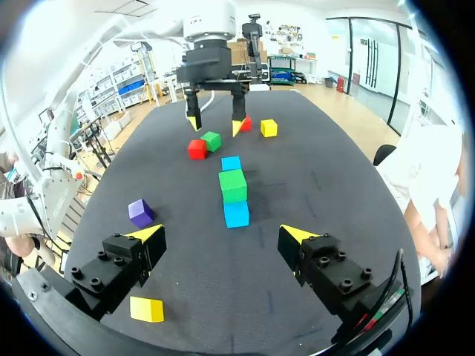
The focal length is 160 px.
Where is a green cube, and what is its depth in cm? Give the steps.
Position in the image: (233, 183)
Edges: (230, 171), (236, 201)
Span in pixels = √((236 - 230)² + (201 - 171)²) = 31 px
Actual span ≈ 3.8 cm
Distance from the camera = focal length · actual span / span in pixels = 160 · 3.8 / 31 = 19.6 cm
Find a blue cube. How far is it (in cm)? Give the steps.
Position in the image: (236, 211)
Edges: (225, 216), (248, 212)
Span in pixels = √((248 - 225)² + (216 - 212)²) = 23 px
Actual span ≈ 2.9 cm
Distance from the camera = focal length · actual span / span in pixels = 160 · 2.9 / 23 = 20.2 cm
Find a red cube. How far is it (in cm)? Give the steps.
Position in the image: (197, 147)
Edges: (197, 139), (197, 159)
Span in pixels = 159 - 139 = 20 px
Actual span ≈ 4.0 cm
Distance from the camera = focal length · actual span / span in pixels = 160 · 4.0 / 20 = 32.0 cm
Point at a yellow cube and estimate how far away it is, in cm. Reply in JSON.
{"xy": [268, 125], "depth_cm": 33.4}
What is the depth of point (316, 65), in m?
3.279
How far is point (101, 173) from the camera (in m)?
1.620
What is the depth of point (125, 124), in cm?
258.2
